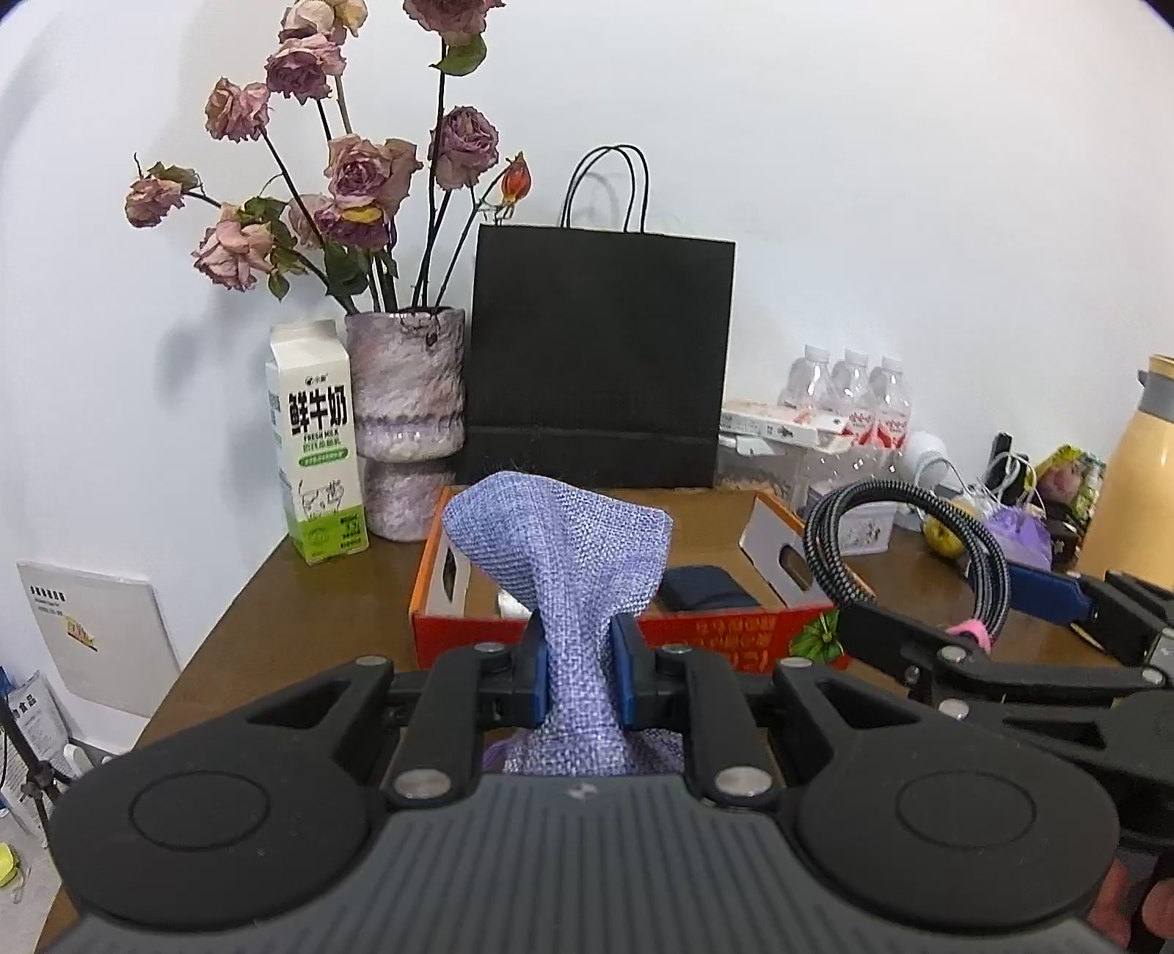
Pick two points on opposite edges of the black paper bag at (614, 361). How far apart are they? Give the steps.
Real span ≈ 25.4 cm
Endpoints: (467, 351), (724, 369)
Span in pixels = √((724 − 467)² + (369 − 351)²) = 258 px
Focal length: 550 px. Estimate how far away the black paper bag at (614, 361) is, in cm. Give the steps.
Depth = focal length × real span / span in pixels = 550 × 25.4 / 258 = 54.1 cm
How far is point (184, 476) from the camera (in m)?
0.631
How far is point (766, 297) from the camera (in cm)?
62.4
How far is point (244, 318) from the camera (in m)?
0.571
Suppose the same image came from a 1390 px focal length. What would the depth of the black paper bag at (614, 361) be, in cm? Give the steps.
Depth = focal length × real span / span in pixels = 1390 × 25.4 / 258 = 136.8 cm
